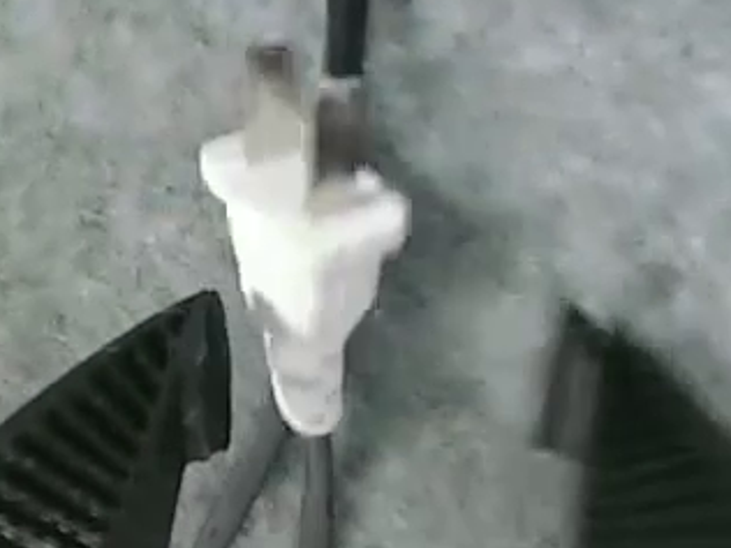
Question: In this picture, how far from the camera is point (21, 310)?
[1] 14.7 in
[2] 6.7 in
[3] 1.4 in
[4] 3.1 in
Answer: 2

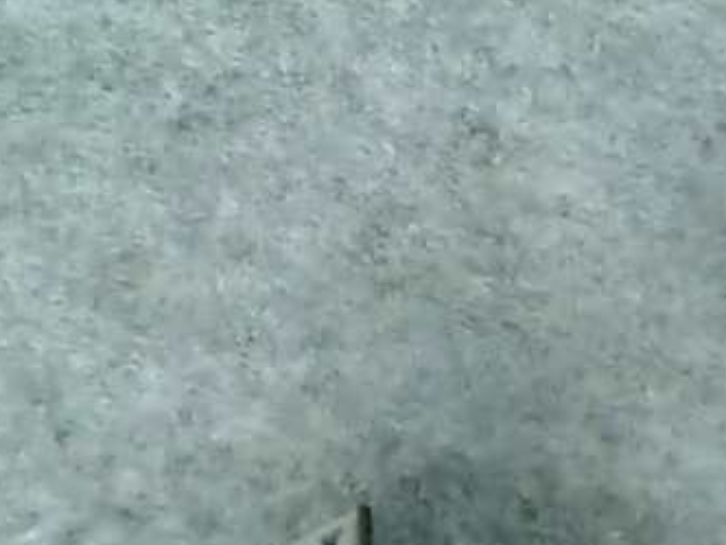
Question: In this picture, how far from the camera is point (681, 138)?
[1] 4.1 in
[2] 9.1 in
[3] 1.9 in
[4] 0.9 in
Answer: 2

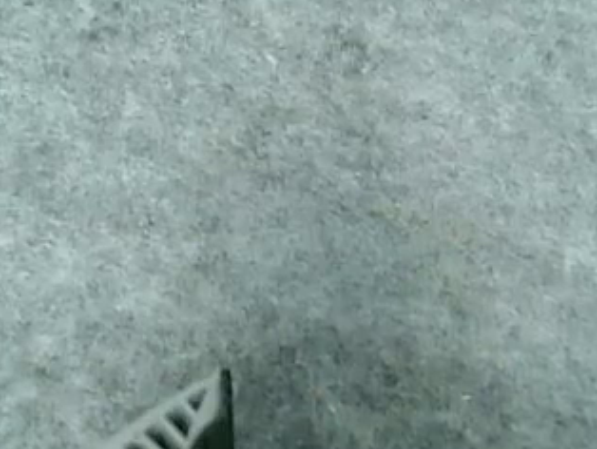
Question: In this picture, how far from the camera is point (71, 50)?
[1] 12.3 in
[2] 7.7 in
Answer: 2

